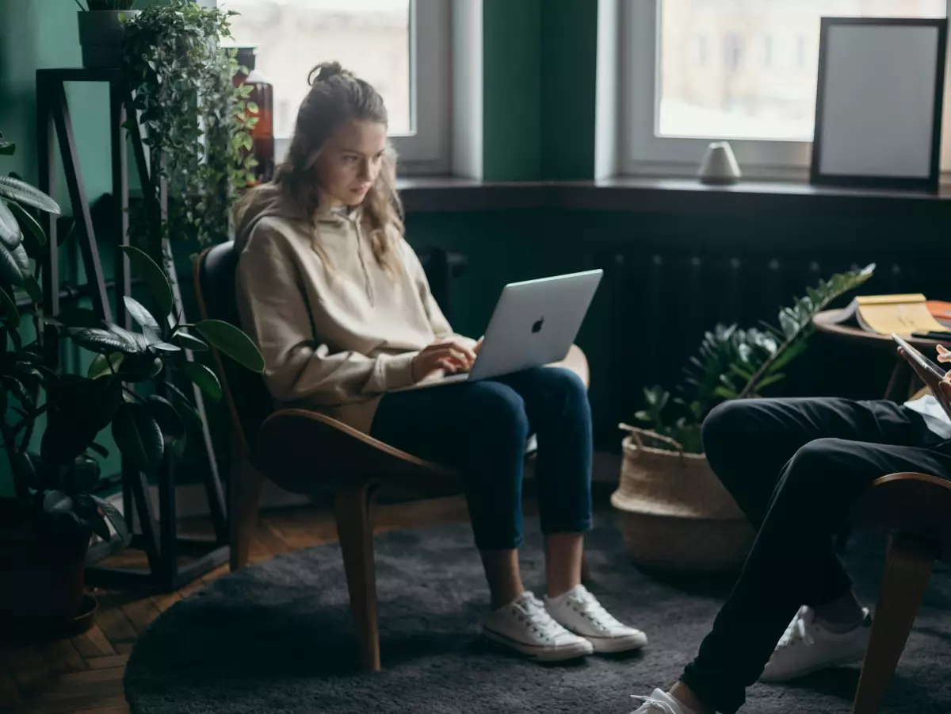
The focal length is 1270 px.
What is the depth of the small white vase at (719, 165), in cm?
330.9
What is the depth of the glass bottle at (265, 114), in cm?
293.2
